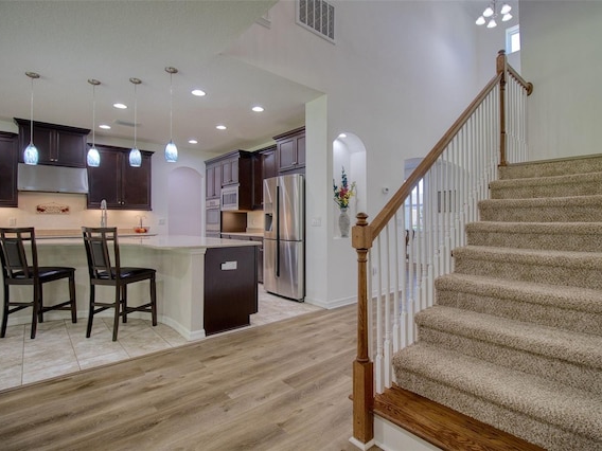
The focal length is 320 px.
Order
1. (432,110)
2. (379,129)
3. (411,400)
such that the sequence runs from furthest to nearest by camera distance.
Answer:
(432,110)
(379,129)
(411,400)

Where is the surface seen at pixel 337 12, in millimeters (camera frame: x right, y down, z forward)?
(515, -2965, 4490)

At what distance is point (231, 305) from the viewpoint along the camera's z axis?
355 cm

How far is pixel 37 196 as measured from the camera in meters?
5.88

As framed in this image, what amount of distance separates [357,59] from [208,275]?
12.3ft

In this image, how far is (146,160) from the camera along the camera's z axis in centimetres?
688

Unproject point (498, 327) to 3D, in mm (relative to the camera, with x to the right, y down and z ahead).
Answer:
(1108, 573, 1768)

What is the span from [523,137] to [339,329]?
310cm

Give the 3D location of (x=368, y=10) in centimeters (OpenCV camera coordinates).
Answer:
(104, -331, 494)

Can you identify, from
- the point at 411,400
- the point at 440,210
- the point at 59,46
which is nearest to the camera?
the point at 411,400

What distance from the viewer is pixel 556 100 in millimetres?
4148

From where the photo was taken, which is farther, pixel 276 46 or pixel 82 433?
pixel 276 46

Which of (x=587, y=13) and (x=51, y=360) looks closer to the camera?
(x=51, y=360)

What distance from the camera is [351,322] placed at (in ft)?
12.3

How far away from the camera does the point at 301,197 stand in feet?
15.4

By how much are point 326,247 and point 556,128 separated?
11.2 ft

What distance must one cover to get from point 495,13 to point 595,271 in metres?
6.40

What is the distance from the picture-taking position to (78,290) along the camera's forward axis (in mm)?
4112

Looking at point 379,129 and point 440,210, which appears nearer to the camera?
point 440,210

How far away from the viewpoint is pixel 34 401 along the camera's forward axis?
87.2 inches

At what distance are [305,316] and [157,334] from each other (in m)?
1.66

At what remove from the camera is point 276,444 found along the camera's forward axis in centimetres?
174

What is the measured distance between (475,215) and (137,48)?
140 inches
